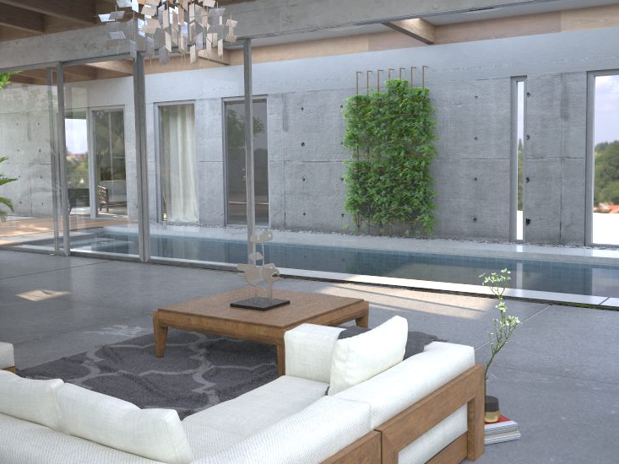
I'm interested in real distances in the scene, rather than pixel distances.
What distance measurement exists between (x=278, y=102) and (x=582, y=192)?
18.3ft

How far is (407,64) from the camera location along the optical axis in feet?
39.4

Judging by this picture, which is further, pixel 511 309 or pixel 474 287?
pixel 474 287

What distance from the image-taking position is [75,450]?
2.23 m

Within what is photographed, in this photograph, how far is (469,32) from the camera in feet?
37.6

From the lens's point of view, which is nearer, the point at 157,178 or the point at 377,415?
the point at 377,415

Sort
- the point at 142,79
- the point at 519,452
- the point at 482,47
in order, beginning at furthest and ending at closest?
the point at 482,47
the point at 142,79
the point at 519,452

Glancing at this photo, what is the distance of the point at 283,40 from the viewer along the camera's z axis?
43.3 feet

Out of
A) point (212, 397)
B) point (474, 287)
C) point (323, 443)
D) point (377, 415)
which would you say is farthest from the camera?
point (474, 287)

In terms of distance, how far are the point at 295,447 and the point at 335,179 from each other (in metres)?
10.8

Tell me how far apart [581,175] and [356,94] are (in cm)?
379

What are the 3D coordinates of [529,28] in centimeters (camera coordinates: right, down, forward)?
(323, -300, 1095)

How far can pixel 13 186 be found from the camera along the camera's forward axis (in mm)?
11223

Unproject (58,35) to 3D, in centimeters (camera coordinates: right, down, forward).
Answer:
(-344, -270, 1021)

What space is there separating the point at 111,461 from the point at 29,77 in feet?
31.9

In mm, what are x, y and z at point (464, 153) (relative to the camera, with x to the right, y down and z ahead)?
(2399, -1214, 11607)

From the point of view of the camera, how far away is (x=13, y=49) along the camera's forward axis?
10821mm

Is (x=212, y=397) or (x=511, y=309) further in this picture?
(x=511, y=309)

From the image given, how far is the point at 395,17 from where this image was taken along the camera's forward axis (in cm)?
739

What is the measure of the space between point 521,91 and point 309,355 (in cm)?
847

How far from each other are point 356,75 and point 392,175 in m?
1.78

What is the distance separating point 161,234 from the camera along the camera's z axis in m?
9.67

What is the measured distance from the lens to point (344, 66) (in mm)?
12660
